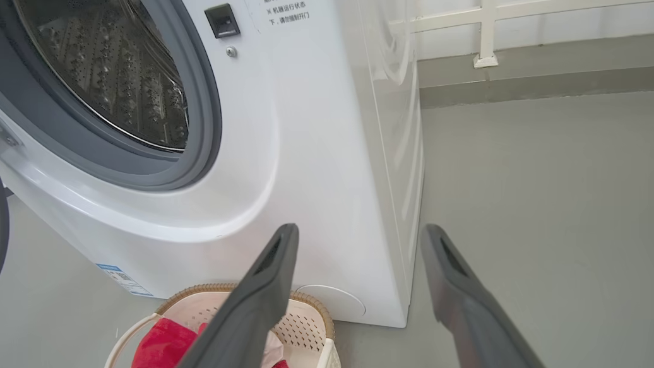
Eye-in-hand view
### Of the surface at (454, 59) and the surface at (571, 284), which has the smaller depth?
the surface at (571, 284)

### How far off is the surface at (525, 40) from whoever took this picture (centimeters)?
about 101.2 cm

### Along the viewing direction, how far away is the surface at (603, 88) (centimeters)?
about 82.2 cm

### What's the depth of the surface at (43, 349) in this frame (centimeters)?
about 69.8 cm

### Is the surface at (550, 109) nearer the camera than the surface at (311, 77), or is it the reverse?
the surface at (311, 77)

